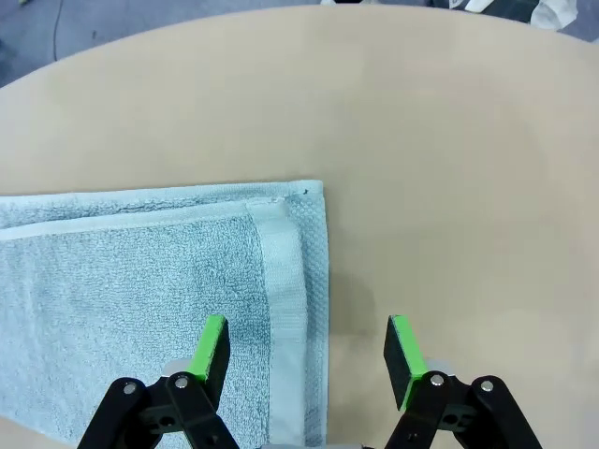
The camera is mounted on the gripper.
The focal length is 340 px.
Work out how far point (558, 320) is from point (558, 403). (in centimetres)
Roughly 6.4cm in a straight line.
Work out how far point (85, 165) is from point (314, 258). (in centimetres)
Roughly 14.0cm in a straight line.
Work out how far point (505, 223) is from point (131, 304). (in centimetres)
Roughly 20.2cm in a straight line.
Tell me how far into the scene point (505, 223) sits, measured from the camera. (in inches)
Roughly 5.9in from the viewpoint.
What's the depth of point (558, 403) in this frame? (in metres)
Point (558, 403) sits about 0.153m away.
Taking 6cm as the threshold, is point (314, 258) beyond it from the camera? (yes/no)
yes
